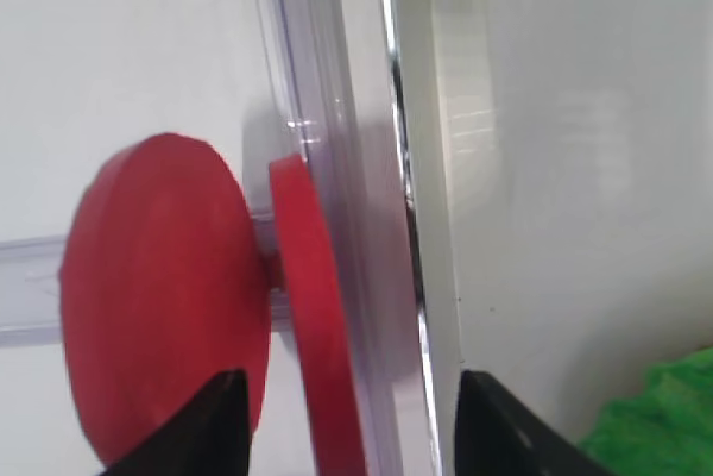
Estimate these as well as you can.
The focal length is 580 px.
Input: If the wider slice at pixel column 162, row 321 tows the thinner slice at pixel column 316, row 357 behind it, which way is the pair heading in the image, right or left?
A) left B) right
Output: A)
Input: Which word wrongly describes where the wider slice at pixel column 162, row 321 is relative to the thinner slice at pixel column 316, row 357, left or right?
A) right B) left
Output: A)
